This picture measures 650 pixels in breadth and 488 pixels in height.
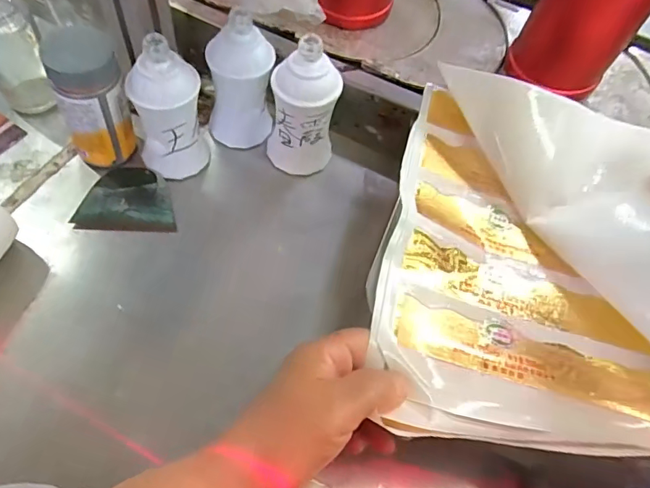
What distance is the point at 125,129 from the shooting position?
1.265 ft

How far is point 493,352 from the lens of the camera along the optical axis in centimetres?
29.6

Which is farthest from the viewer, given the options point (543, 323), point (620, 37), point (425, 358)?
point (620, 37)

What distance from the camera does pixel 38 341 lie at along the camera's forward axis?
374 millimetres

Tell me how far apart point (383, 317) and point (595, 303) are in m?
0.156

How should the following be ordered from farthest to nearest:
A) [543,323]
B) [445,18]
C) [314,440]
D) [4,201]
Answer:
[445,18], [4,201], [543,323], [314,440]

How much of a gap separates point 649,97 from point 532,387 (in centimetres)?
36.7

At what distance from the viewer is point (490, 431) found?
261 millimetres

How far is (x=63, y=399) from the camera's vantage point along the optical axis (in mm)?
396

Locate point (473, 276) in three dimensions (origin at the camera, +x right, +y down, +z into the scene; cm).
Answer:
(10.0, 2.2, 33.1)

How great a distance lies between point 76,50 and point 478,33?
0.400 meters

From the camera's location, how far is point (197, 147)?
0.410 m

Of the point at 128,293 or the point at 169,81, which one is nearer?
the point at 169,81

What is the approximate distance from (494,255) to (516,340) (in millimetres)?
68

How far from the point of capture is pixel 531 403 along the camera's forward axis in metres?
0.277

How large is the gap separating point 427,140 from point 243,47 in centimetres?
16.3

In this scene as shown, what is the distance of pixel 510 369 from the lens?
0.949ft

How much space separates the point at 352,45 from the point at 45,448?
47.6cm

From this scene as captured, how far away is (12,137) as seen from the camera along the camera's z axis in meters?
0.410

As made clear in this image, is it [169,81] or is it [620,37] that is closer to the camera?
[169,81]

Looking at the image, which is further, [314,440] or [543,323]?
[543,323]

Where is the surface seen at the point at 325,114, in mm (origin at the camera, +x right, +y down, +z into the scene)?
(0, -105, 384)

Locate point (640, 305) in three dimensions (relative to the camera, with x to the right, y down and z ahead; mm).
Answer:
(204, 40, 324)
